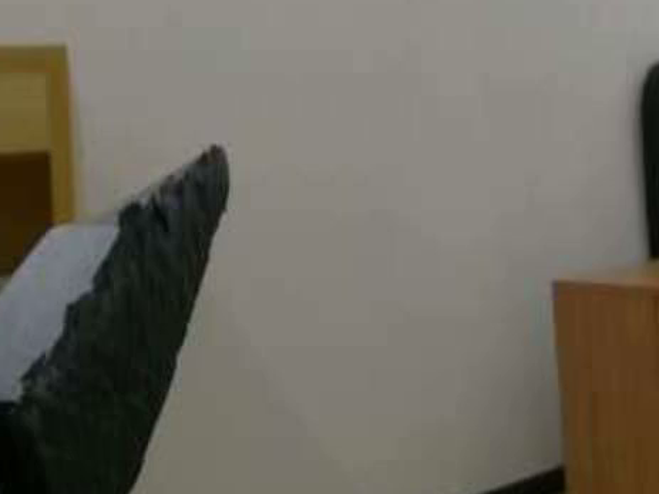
Input: Is it the point at 548,36 or the point at 636,447 that's farther from the camera? Use a full sentence.
Output: Out of the point at 548,36 and the point at 636,447, the one further from the camera is the point at 548,36.
Input: Under 2 feet from the camera, the point at 636,444?
Output: no
Input: Checking: how far is the point at 98,184 from my camera right now? No need to be exact. Use a full sentence.
Output: The point at 98,184 appears at a camera distance of 5 feet.
Input: Distance of the point at 392,426 from the lens? No need to be exact. Use a full sentence.
Output: From where the picture was taken, the point at 392,426 is about 5 feet away.
Input: How far from the camera would you say the point at 631,376 is? No need to be exact. Use a full sentence.
Output: The distance from the camera to the point at 631,376 comes out to 4 feet.
Input: What's the 3D distance the point at 98,184 to the point at 548,36? No need to be exact. Use a full sentence.
Output: The actual distance between the point at 98,184 and the point at 548,36 is close to 4 feet.
